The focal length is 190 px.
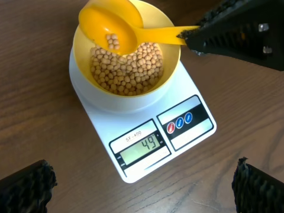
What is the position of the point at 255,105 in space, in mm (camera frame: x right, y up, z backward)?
(179, 2, -298)

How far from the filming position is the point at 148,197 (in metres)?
0.258

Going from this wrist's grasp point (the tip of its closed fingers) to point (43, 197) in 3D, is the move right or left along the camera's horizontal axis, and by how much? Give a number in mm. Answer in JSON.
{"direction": "left", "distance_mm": 48}

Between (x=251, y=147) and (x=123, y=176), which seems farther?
(x=251, y=147)

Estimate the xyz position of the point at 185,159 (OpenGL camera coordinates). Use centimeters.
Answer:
(6.1, -7.6, -27.3)

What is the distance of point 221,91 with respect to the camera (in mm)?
298

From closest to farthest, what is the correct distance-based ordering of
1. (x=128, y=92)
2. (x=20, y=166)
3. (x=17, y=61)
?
(x=128, y=92) → (x=20, y=166) → (x=17, y=61)

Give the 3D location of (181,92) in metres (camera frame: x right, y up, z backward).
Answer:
(0.055, 0.019, -0.268)

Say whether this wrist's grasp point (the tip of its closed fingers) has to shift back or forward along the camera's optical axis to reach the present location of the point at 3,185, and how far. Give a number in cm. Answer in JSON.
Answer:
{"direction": "back", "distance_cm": 2.7}

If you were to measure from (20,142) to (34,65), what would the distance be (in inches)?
4.38

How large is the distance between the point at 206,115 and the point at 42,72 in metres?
0.245

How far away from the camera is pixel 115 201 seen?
254 millimetres

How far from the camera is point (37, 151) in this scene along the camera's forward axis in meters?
0.259

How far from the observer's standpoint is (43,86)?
278 mm

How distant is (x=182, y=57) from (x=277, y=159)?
0.694 ft

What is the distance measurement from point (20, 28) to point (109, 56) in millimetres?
165

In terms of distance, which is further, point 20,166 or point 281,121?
point 281,121

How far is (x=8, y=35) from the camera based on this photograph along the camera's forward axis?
28.9cm

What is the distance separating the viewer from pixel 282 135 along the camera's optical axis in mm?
292

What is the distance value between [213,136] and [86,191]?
19.3cm

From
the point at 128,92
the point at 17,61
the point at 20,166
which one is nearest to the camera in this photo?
the point at 128,92

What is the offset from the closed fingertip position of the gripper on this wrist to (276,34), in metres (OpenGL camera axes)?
(0.084, 0.079, -0.023)

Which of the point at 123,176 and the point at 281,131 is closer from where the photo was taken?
the point at 123,176

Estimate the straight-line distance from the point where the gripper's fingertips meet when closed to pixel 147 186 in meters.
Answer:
0.182

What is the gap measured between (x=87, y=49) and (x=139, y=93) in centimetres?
8.3

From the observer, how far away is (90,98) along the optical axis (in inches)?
9.04

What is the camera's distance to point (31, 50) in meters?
0.287
